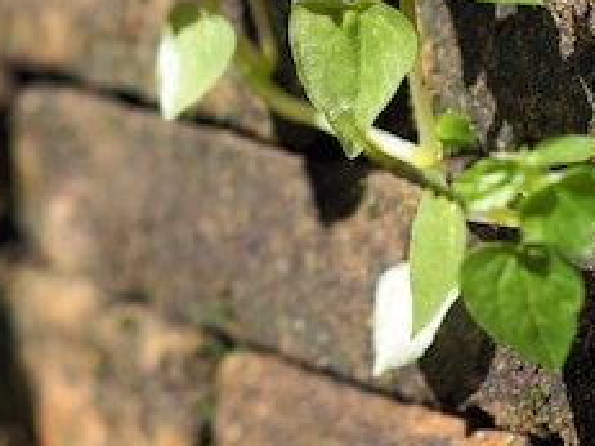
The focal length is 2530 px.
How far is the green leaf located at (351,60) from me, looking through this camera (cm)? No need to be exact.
Around 50 cm.
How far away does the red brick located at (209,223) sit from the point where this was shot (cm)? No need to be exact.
Around 60 cm.
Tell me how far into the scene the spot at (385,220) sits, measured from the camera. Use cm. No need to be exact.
Around 55 cm.
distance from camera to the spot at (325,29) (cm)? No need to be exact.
Around 50 cm.
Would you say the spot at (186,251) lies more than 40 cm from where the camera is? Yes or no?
Yes.
